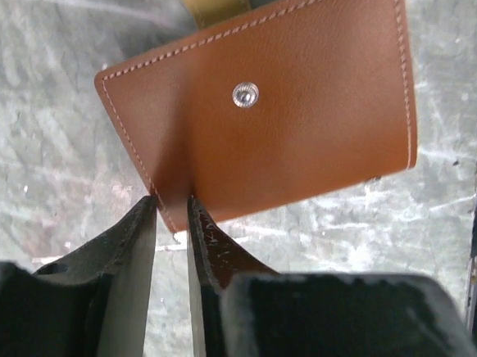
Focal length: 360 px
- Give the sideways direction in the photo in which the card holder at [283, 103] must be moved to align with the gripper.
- Left
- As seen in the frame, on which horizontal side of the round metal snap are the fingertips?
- Left
